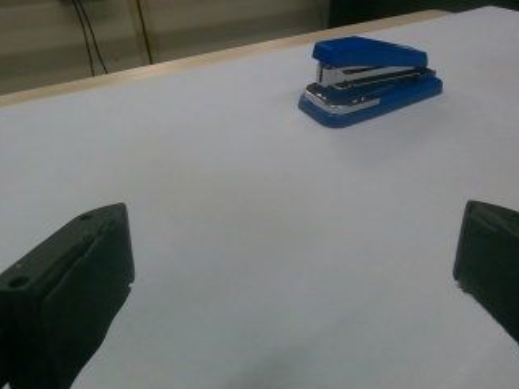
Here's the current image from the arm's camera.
Q: depth of the blue stapler at (375, 76)
Answer in mm. A rough figure will do.
A: 297 millimeters.
Q: 40 millimeters: is the blue stapler at (375, 76) wider than that?
A: Yes.
Q: Along its longest axis, how long is the blue stapler at (375, 76) (mm)? A rough figure will do.
A: 112 millimeters.
